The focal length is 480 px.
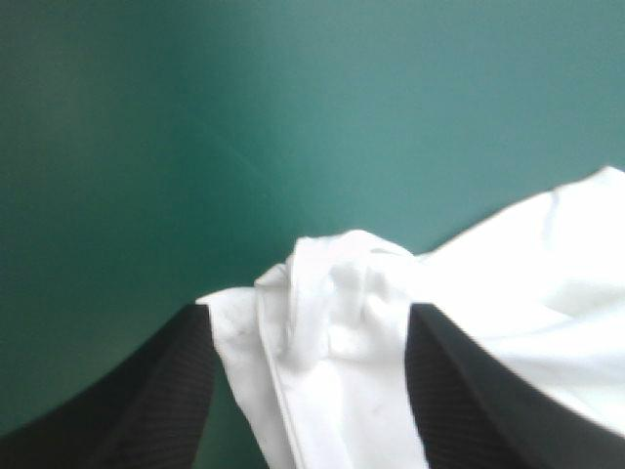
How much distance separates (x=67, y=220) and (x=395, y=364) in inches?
6.33

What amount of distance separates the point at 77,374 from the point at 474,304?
6.95 inches

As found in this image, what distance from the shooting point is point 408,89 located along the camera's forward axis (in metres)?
0.223

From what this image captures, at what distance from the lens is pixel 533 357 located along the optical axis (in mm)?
200

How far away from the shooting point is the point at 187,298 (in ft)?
0.715

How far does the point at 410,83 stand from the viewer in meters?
0.223

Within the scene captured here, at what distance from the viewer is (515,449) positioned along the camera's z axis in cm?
6.3

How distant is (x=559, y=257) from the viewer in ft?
0.674

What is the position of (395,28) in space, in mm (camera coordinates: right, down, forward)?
(40, -85, 226)

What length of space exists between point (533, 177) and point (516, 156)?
1.2 cm

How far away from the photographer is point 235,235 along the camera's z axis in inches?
8.65

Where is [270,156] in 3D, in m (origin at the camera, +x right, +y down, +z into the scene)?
(-0.018, -0.025, 0.223)

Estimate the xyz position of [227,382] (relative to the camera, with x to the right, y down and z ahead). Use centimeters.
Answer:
(-3.6, 7.6, 21.4)

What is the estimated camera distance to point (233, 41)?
230mm

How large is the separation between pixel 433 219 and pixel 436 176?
0.020 m

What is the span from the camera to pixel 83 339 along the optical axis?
0.219 meters

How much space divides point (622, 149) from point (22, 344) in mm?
282

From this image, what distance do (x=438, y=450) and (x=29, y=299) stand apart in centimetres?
19.8
